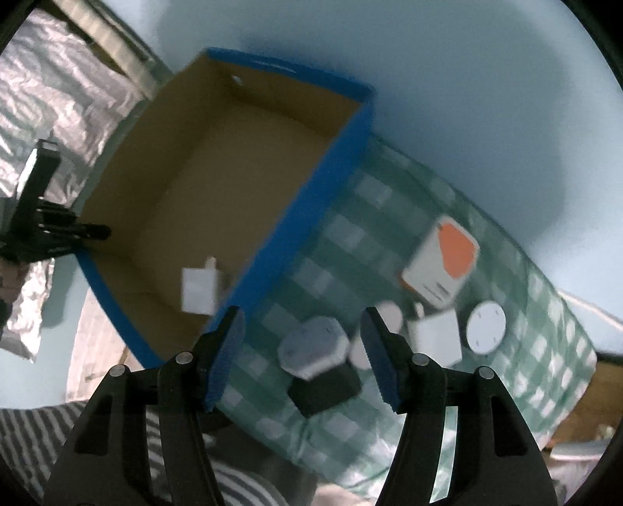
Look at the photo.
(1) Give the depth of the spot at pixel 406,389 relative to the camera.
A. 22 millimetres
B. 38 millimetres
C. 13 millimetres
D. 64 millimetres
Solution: D
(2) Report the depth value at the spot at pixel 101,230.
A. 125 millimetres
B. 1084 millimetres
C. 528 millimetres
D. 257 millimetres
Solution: D
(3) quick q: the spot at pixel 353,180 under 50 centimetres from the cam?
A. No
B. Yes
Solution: B
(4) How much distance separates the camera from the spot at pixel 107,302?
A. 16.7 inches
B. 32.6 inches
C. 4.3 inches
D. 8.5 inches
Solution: D
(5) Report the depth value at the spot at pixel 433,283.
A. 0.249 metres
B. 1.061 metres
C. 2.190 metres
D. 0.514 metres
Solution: A
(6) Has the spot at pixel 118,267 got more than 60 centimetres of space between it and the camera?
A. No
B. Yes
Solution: A
